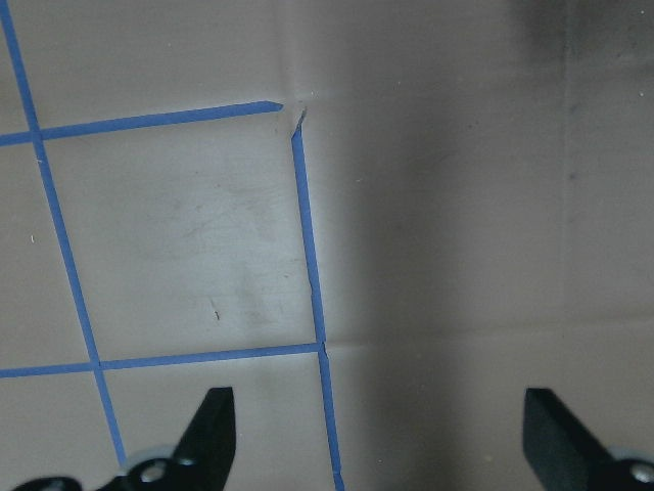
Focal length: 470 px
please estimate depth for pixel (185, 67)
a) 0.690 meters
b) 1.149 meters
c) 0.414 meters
c
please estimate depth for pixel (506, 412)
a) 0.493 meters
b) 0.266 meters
a
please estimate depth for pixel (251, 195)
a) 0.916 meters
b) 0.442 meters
b
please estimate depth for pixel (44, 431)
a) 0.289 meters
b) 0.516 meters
b
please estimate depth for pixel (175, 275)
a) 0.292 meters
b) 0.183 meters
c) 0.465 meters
c
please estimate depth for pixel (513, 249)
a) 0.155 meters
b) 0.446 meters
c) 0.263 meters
b
